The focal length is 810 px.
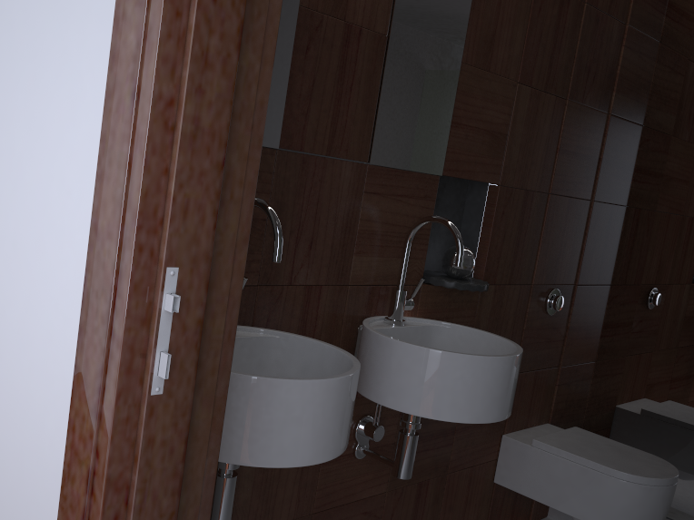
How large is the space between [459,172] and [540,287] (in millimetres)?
687

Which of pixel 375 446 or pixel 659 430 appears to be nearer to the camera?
pixel 375 446

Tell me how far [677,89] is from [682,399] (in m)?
1.17

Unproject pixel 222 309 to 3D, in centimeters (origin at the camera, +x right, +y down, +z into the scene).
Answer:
(-14, 6, 92)

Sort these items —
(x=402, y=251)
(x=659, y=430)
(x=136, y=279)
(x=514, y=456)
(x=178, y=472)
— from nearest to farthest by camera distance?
(x=136, y=279)
(x=178, y=472)
(x=402, y=251)
(x=514, y=456)
(x=659, y=430)

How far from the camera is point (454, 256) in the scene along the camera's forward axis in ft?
7.82

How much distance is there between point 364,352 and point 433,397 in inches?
8.7

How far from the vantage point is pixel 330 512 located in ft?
7.30

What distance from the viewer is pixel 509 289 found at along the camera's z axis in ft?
8.85

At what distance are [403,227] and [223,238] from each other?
53.2 inches

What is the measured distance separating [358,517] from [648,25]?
2.08 m

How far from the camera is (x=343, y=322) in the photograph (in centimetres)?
211

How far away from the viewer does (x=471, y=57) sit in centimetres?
231

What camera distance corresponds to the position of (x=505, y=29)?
7.87 feet

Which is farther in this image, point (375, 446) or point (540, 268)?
point (540, 268)

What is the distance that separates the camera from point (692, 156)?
3.05 meters

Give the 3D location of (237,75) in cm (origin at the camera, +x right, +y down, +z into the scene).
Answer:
(-12, -20, 88)

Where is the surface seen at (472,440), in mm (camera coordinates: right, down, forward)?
(423, 609, 2715)

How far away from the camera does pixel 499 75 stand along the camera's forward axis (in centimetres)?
243

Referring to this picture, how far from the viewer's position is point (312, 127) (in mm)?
1895

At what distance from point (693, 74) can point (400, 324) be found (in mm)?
1694

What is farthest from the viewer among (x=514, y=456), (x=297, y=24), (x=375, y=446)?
(x=514, y=456)
